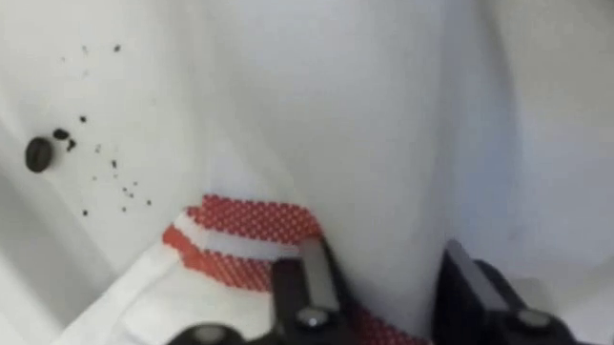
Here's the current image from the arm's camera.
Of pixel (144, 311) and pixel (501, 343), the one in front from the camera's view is pixel (501, 343).
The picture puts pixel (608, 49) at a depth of 6.4 inches.
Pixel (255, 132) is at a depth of 6.7 inches.
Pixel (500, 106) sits 6.6 inches from the camera.
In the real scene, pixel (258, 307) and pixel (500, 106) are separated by 3.0 inches, point to point.
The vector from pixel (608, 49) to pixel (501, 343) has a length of 2.9 inches.
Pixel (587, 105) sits 6.6 inches from the camera.
